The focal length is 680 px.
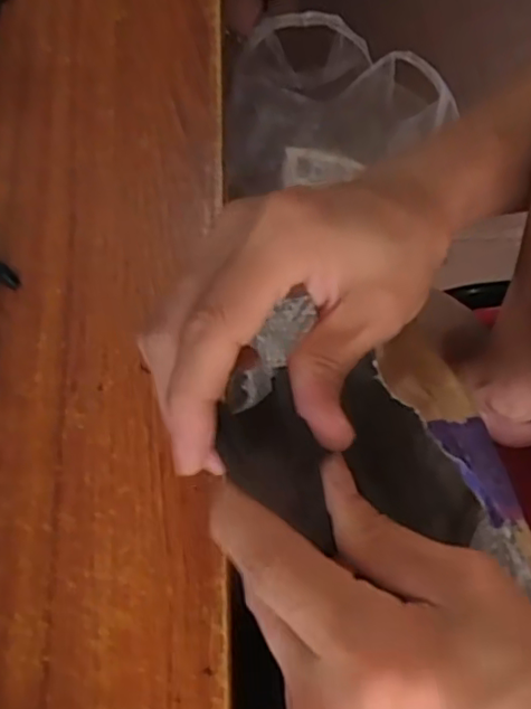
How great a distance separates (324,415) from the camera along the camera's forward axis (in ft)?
0.64

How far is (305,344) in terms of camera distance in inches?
8.11

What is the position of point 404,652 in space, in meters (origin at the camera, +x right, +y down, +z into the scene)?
(0.030, 0.065, 0.147)

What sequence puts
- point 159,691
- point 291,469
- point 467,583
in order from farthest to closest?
1. point 159,691
2. point 291,469
3. point 467,583

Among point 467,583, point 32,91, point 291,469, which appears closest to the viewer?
point 467,583

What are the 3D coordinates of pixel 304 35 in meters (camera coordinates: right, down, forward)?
(0.045, -0.365, 0.776)

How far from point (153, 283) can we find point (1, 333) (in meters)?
0.07

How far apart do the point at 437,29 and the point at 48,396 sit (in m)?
1.33

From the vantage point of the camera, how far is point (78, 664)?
0.779 ft

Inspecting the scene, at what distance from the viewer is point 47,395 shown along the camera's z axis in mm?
271

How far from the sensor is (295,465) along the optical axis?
196 mm

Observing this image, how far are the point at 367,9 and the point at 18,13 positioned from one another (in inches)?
39.84

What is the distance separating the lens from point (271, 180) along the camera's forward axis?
34.42 inches

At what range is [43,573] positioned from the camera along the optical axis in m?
0.25

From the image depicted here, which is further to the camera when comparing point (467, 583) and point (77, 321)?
point (77, 321)

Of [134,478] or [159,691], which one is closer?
[159,691]

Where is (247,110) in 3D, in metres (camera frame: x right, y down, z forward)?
(-0.021, -0.292, 0.811)

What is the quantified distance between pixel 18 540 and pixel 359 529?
0.14 metres

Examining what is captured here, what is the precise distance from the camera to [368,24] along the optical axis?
1.23 metres

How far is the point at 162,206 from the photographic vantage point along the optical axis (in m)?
0.30

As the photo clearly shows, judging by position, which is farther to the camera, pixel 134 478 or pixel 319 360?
pixel 134 478

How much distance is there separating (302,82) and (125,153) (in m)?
0.57

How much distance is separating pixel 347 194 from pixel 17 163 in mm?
174
